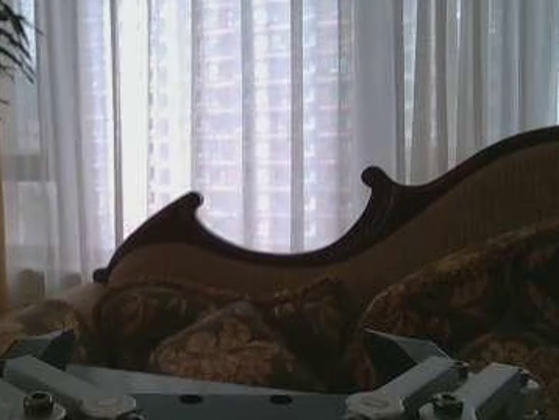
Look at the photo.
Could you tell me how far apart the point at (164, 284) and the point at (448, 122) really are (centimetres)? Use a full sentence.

The segment joining the point at (164, 284) and the point at (448, 122) has a length of 120.1 centimetres.

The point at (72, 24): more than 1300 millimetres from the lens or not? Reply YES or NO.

YES.

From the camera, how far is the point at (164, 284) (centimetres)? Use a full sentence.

The camera is separated from the point at (164, 284) by 168.9 centimetres.

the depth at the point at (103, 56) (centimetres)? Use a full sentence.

Along the camera's viewing axis, the point at (103, 56) is 247.5 centimetres out.

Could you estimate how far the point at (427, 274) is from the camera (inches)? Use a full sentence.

The point at (427, 274) appears at a camera distance of 60.5 inches.

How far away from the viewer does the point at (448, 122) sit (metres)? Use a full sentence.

Along the camera's viewing axis, the point at (448, 122) is 2.268 metres out.

